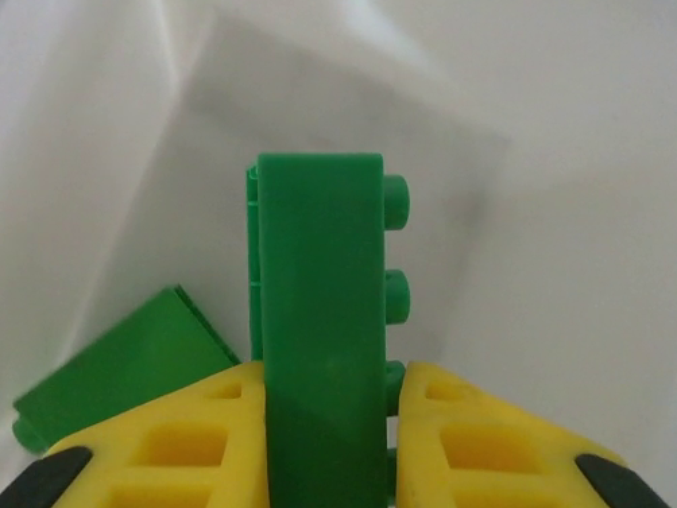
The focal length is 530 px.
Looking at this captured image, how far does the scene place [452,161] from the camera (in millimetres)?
164

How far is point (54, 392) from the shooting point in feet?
0.354

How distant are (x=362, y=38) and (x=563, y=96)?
7.1 cm

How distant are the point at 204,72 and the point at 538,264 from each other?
0.118 metres

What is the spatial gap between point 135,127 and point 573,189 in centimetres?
13.7

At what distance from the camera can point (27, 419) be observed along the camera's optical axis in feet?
0.351

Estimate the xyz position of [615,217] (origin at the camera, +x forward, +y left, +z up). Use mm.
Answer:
(176, -92, 12)

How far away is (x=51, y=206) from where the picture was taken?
0.451 feet

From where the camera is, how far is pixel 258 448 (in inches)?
2.74

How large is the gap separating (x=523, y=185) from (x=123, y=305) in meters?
0.126

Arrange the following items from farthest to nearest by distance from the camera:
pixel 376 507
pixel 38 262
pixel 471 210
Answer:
pixel 471 210 → pixel 38 262 → pixel 376 507

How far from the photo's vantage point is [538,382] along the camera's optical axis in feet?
0.551

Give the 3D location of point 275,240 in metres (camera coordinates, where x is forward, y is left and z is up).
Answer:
(0.076, 0.009, 0.002)

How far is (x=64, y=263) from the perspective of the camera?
0.451ft

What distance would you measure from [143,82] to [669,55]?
18.0cm

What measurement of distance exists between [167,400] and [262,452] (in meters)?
0.017

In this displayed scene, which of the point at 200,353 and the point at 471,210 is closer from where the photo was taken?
the point at 200,353

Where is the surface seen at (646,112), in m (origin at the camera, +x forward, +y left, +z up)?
(0.183, -0.108, 0.050)

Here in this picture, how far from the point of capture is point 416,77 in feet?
0.529

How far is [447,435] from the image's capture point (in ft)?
0.231

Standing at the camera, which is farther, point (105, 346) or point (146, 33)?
point (146, 33)

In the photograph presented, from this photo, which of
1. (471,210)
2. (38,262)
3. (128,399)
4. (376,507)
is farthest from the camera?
(471,210)

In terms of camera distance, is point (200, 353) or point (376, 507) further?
point (200, 353)
